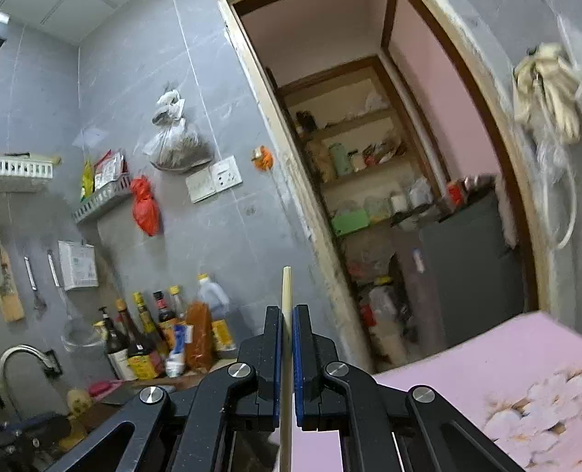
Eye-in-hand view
The vector from the point at (x=171, y=339) to the pink tablecloth at (x=510, y=355) has a length of 880 mm.
The depth of the pink tablecloth at (x=510, y=355) is 308 mm.
Seen from the camera, the point at (x=458, y=92) lies at a depth of 1083 mm.
The picture puts the point at (x=170, y=110) at a depth of 728 mm.
Out of the point at (x=171, y=339) and the point at (x=419, y=249), closest to the camera is the point at (x=171, y=339).
From where the picture was taken, the point at (x=320, y=120) is about 2069 mm away.
The estimated depth of the point at (x=383, y=223) from the camera is 1956 mm.
The camera is separated from the point at (x=211, y=154) by 801 mm.
